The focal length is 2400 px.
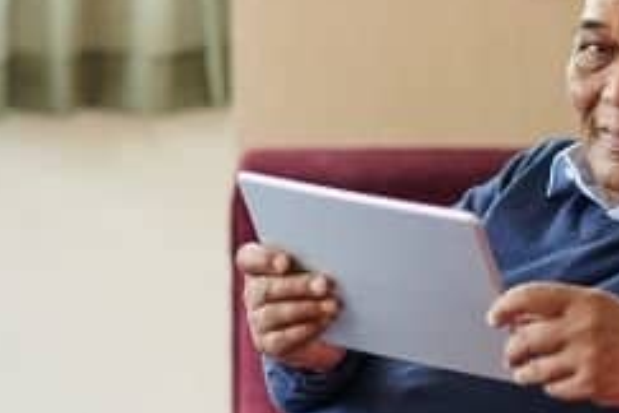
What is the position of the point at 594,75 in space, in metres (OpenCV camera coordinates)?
(0.24, -0.11, 2.05)

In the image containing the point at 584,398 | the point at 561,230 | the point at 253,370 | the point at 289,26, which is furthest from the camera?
the point at 289,26

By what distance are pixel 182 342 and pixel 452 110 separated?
2.17 feet

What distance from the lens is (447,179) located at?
2547 mm

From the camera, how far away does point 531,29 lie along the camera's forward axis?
3027mm

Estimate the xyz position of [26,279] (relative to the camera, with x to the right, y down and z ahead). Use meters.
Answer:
(-0.41, 0.11, 3.48)

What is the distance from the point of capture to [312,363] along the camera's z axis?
6.61 ft

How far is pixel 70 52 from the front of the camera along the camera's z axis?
3334 mm

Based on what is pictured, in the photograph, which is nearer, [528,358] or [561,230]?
[528,358]

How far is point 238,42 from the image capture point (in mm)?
3052

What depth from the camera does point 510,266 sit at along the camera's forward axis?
6.96 ft

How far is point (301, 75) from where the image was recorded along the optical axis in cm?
306

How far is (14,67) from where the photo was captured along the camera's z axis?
11.1 feet

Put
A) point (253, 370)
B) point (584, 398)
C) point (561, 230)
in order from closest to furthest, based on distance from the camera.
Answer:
point (584, 398) < point (561, 230) < point (253, 370)

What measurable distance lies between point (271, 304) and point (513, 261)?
27 cm

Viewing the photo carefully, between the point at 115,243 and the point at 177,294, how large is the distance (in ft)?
0.38

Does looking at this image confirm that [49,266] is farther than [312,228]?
Yes

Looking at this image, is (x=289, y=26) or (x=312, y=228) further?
(x=289, y=26)

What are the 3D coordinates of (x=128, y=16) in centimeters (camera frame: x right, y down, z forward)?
(-25, -26, 335)

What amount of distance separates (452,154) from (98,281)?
1.02 m

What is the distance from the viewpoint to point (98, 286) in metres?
3.49

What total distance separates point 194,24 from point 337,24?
368 millimetres

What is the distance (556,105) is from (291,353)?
114 centimetres
